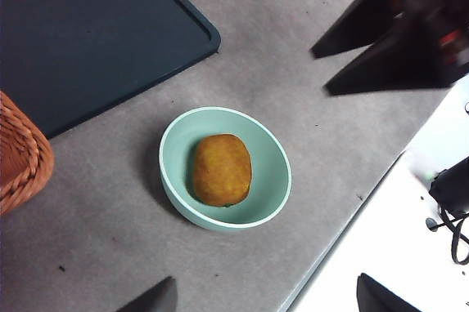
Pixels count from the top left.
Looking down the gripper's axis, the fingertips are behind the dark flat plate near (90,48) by 12 inches.
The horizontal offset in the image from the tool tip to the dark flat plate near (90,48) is 7 inches to the left.
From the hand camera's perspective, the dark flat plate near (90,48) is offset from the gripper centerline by 3 inches up.
